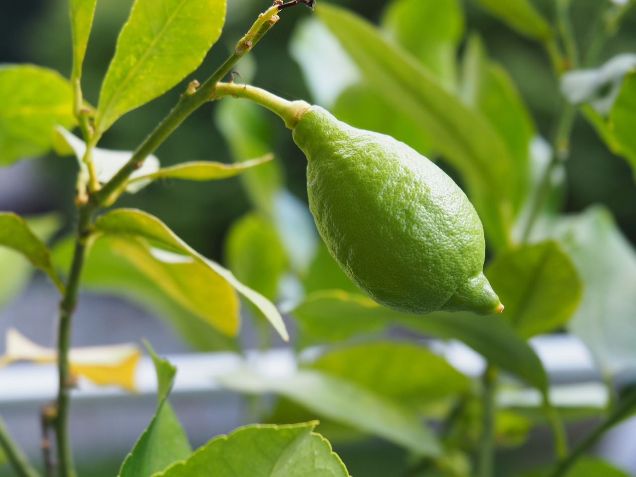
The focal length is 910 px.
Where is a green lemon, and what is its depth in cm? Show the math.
Position in the image: (394, 218)
Edge pixels: (301, 116), (480, 312)
Size in pixels = √((480 − 301)² + (312 − 116)²) = 265 px
Physical size ≈ 7.8 cm
Depth = focal length × physical size ÷ size in pixels = 910 × 7.8 ÷ 265 = 26.8 cm
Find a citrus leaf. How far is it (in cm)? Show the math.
Position in the image: (437, 324)
Edge pixels: (296, 307), (540, 362)
Size in pixels = √((540 − 296)² + (362 − 307)²) = 250 px
Physical size ≈ 10.9 cm
Depth = focal length × physical size ÷ size in pixels = 910 × 10.9 ÷ 250 = 39.7 cm
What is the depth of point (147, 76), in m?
0.300
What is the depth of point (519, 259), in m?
0.392
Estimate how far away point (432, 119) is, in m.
0.440
